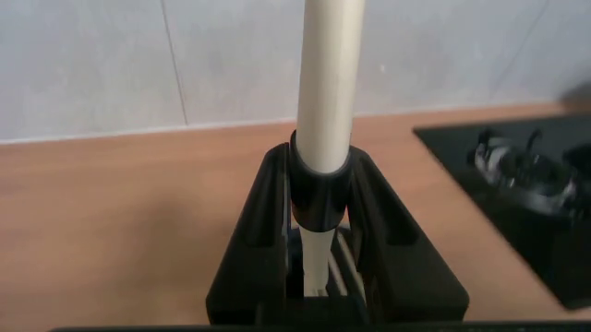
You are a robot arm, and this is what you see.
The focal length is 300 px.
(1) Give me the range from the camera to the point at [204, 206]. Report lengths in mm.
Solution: 472
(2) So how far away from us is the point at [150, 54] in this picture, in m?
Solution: 0.511
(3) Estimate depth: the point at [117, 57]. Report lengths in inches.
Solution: 19.5
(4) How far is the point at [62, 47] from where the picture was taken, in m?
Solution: 0.465
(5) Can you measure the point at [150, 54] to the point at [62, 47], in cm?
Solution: 12.8
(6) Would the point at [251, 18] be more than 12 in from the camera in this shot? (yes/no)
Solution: Yes.
